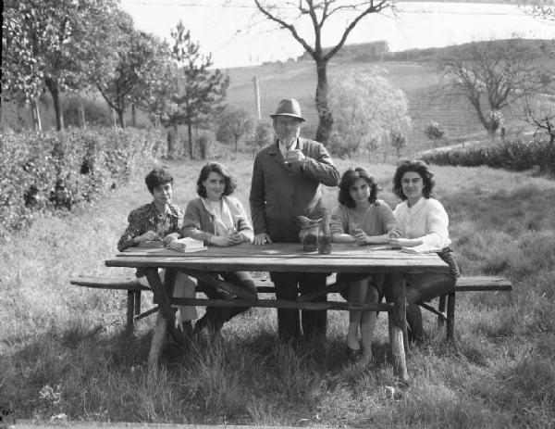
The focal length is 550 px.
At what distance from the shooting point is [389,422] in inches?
115

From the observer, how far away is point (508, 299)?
4871mm

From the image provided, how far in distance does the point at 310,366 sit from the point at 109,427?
1402 millimetres

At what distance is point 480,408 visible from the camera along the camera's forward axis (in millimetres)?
3018

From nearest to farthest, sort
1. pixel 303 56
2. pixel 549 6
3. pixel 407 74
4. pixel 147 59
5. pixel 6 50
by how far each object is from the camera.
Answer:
pixel 6 50, pixel 549 6, pixel 147 59, pixel 407 74, pixel 303 56

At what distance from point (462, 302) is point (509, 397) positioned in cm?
186

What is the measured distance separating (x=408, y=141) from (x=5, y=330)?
44.7m

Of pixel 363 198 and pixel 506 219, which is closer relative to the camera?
pixel 363 198

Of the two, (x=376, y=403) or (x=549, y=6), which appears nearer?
(x=376, y=403)

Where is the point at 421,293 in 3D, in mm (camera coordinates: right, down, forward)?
(1013, 554, 3887)

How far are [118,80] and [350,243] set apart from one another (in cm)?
2086

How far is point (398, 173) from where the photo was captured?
4.15m

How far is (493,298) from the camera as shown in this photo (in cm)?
494

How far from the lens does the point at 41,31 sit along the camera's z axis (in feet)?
34.3

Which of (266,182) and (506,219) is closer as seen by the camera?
(266,182)

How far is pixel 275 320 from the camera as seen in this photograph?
14.9 ft

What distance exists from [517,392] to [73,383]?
2637 millimetres

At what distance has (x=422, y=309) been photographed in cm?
512

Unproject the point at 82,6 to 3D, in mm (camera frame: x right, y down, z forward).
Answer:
(-4442, -4748, 12586)

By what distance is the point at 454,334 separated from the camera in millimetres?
4062

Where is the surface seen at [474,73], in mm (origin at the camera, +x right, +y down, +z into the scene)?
(17899, -12743, 50000)

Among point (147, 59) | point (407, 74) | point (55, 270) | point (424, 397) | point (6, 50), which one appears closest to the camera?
point (424, 397)

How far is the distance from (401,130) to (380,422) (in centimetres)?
4511
